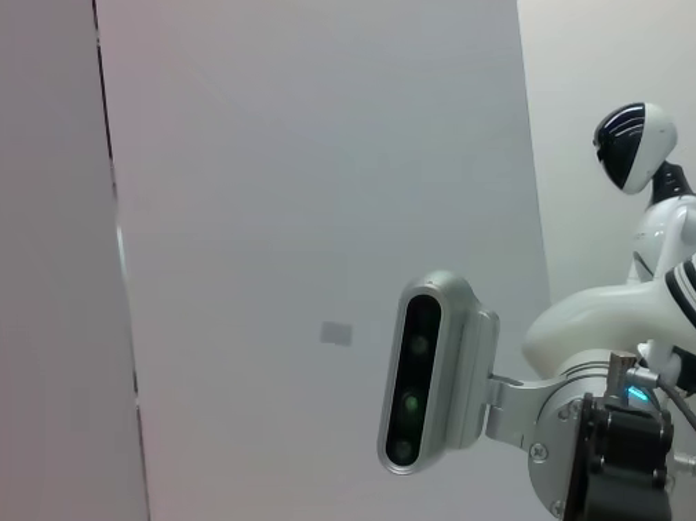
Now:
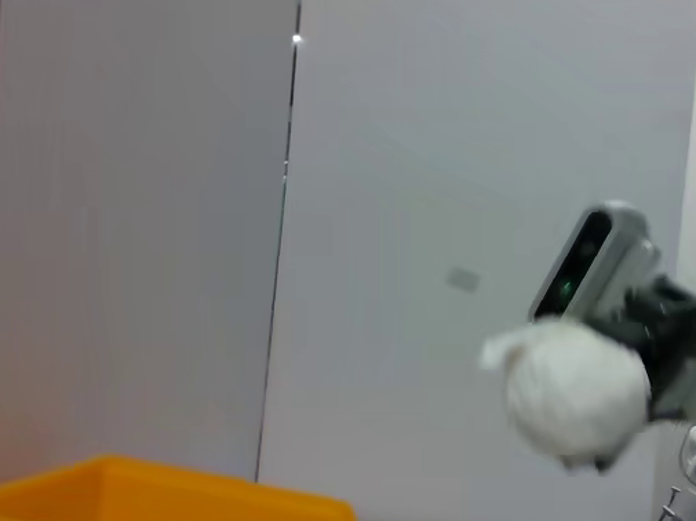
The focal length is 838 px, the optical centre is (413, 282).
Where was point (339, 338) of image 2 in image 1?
[214, 424]
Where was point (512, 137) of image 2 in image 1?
[352, 175]
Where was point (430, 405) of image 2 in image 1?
[326, 474]
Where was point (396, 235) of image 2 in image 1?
[252, 301]
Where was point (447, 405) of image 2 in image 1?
[344, 469]
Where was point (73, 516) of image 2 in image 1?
out of view
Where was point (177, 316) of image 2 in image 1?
[14, 450]
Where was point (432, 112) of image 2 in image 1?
[263, 165]
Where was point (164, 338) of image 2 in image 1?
[3, 479]
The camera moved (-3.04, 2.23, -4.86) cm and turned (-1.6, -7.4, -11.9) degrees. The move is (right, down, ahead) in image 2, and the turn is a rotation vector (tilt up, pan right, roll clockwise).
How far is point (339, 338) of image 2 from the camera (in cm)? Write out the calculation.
Match in image 1: (214, 424)
Lens distortion: small
With the camera's turn undone = (214, 424) rotated by (1.6, 7.4, 11.9) degrees = (304, 365)
Parallax in x = 304 - 339 = -35 px
Pixels from centre = 304 - 413 = -109 px
Depth = (focal length * move right - pixels from centre * move ahead) / parallax = (838 * (-3.04) - (-109) * (-4.86)) / (-35) = (-2547.52 - 529.74) / (-35) = -3077.26 / (-35) = 87.9 cm
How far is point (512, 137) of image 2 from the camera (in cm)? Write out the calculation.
Match in image 1: (352, 175)
Lens distortion: small
With the camera's turn undone = (352, 175) rotated by (1.6, 7.4, 11.9) degrees = (486, 152)
Parallax in x = 486 - 512 = -26 px
Pixels from centre = 486 - 413 = 73 px
Depth = (focal length * move right - pixels from centre * move ahead) / parallax = (838 * (-3.04) - 73 * (-4.86)) / (-26) = (-2547.52 - (-354.78)) / (-26) = -2192.74 / (-26) = 84.3 cm
